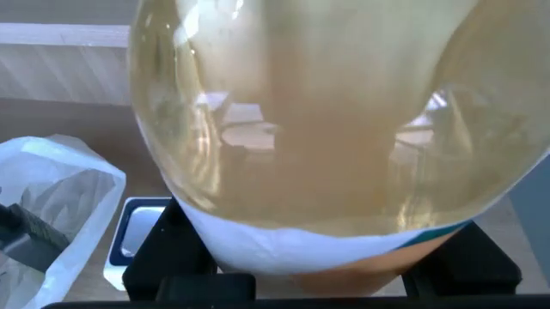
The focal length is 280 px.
Q: Estimate the distance from the camera to the point at (24,96).
[A] 14.0 cm [B] 39.9 cm [C] 23.6 cm [D] 67.3 cm
A: D
Q: Tell me the distance from the viewpoint to the point at (122,249).
[A] 146.2 cm [B] 91.8 cm [C] 57.6 cm [D] 36.1 cm
A: D
Q: Guess how far the point at (83,76) is from the lens.
[A] 28.0 cm [B] 58.5 cm [C] 13.4 cm [D] 6.4 cm
A: B
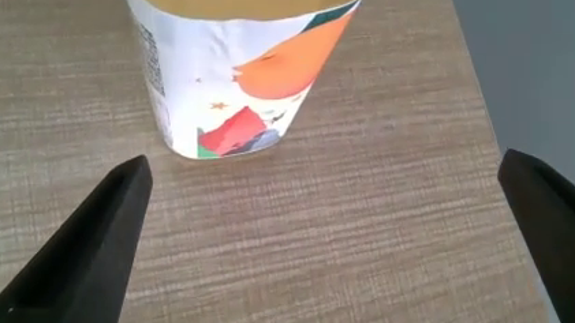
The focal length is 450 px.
Q: Estimate the distance from the camera to the point at (22,252).
[A] 10.4 cm [B] 18.6 cm
A: B
Q: Tell me the distance from the viewpoint to the point at (556,263).
[A] 4.6 cm [B] 9.3 cm
A: B
Q: Guess how far the point at (331,131) is from the lens.
[A] 13.4 cm [B] 4.5 cm [C] 7.7 cm [D] 23.2 cm
A: D
